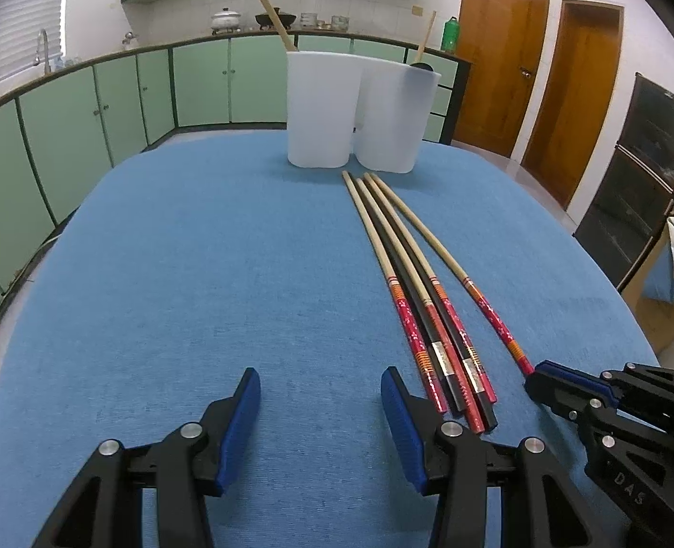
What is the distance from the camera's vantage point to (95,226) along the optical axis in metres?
0.202

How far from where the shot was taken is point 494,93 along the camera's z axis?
202.5 cm

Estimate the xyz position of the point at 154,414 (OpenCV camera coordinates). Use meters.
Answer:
(-0.087, 0.066, 0.108)

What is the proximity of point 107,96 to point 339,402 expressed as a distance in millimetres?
1777

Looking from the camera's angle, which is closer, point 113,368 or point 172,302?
point 113,368

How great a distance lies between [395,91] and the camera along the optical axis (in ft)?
0.773

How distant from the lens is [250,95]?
1.748m

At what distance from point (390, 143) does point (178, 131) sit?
2288 mm

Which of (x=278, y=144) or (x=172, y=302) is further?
(x=278, y=144)

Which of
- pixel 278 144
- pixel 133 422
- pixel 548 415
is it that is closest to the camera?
pixel 133 422

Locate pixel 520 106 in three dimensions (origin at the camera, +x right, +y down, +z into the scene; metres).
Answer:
(1.769, -1.643, 2.057)

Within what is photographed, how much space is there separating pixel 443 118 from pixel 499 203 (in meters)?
1.921

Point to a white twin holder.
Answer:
(353, 112)

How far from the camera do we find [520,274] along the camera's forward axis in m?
0.221

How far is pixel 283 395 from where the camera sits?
12.8cm

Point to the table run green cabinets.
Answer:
(81, 116)

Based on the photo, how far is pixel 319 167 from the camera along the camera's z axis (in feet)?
0.971

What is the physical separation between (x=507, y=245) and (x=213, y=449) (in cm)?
28.4

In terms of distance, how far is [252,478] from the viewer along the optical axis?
97mm
